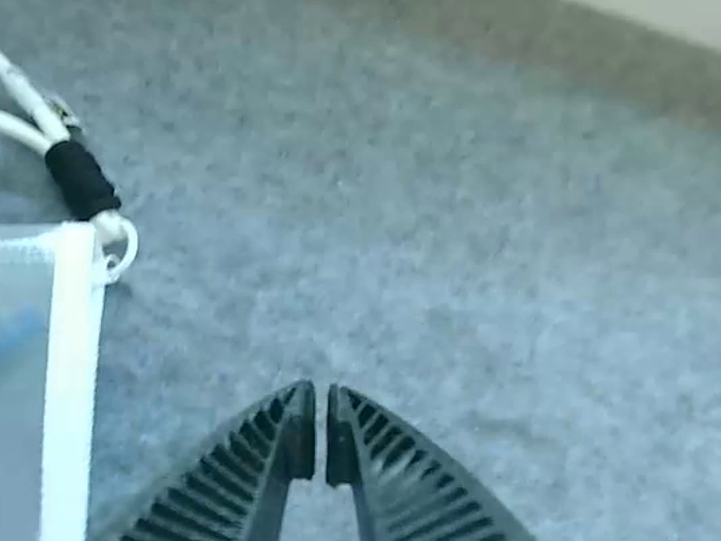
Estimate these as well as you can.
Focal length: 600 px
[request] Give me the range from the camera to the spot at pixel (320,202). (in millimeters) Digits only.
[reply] 264
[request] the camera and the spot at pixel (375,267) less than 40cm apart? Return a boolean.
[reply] true
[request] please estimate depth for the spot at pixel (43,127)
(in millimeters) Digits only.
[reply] 241
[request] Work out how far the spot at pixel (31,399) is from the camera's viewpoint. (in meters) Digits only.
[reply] 0.189
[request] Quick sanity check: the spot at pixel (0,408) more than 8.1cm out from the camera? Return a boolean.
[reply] true
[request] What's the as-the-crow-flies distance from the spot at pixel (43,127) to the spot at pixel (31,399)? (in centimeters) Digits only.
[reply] 11.1
